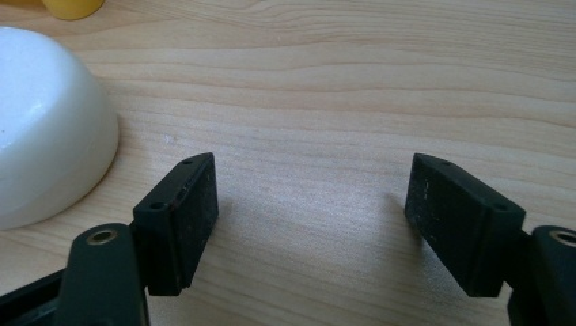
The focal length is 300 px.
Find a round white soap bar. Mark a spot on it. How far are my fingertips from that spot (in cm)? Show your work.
Where the fingertips would meet: pixel (310, 180), depth ≈ 11.2 cm
Round white soap bar: pixel (59, 122), depth ≈ 8.6 cm
Ahead = object depth - fingertip depth = 8.6 - 11.2 = -2.6 cm
Right of the fingertips ≈ -7.6 cm
Down from the fingertips ≈ -1.8 cm
Total distance = sqrt(ahead^2 + right^2 + down^2) = sqrt((-2.6)^2 + (-7.6)^2 + (-1.8)^2) = 8.2 cm
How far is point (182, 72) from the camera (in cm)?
13.7
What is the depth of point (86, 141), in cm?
9.5
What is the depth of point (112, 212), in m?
0.105
